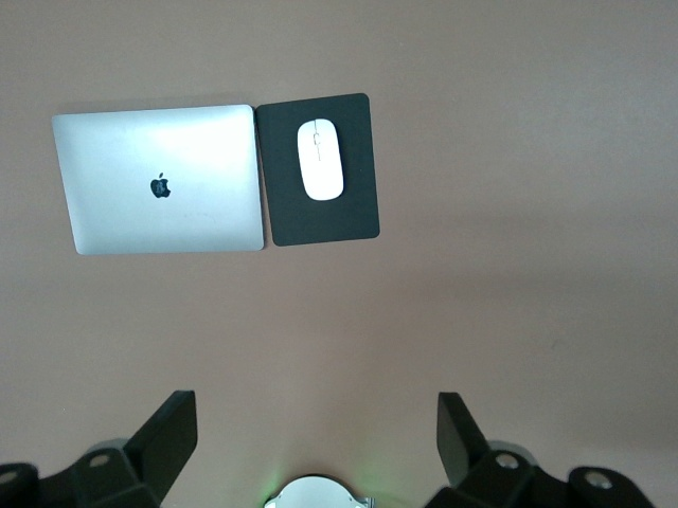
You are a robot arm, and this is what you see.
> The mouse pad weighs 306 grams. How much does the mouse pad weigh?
The mouse pad weighs 306 grams.
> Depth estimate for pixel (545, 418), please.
0.675 metres
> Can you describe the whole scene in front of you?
You are looking down at a smooth, mostly empty beige-grey surface. In the upper left, a closed silver laptop sits next to a dark pad with a white mouse on it. Your two black gripper fingers come in from the bottom corners, with a rounded white object between them at the bottom edge.
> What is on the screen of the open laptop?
The laptop is closed, so its screen can't be seen.
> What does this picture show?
A closed silver laptop and a white mouse on a dark mouse pad lie on a plain beige-grey surface, with your black gripper fingers at the bottom edge.
